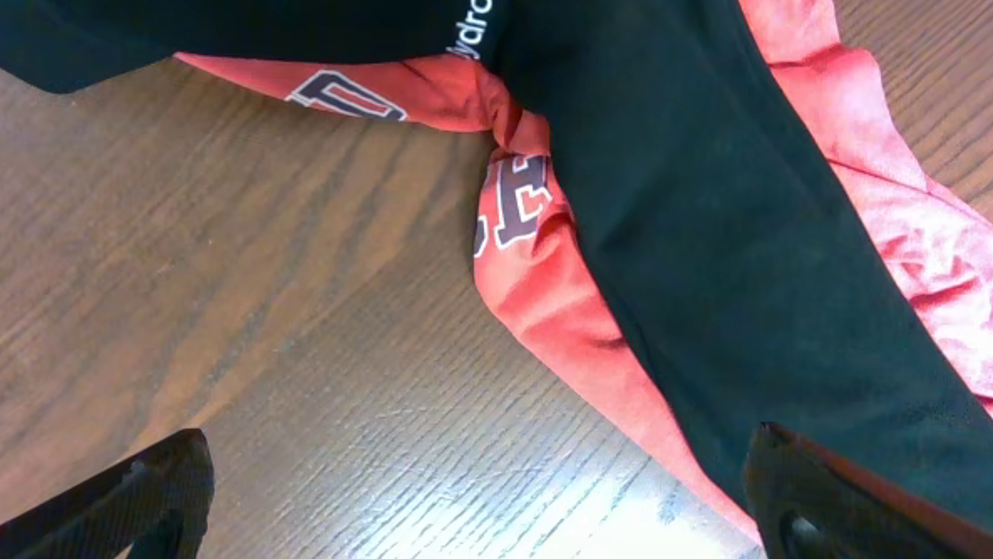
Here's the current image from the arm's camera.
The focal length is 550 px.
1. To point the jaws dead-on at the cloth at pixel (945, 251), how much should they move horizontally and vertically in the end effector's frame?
right by 0.217 metres, down by 0.024 metres
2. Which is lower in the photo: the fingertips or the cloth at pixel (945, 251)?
the fingertips
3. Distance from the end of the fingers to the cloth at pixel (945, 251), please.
0.271 metres
